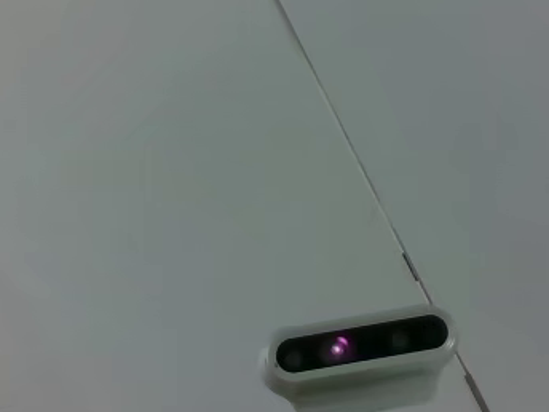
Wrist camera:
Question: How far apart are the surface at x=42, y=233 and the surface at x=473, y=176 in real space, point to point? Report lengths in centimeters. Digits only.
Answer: 34.4

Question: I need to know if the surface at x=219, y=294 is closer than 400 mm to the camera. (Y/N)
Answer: N

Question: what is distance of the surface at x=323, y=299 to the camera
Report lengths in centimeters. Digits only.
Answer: 76.0

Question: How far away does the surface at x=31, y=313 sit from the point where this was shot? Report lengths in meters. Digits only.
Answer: 0.773

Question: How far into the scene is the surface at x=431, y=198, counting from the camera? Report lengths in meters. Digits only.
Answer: 0.757

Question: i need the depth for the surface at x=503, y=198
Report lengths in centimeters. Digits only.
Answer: 75.4

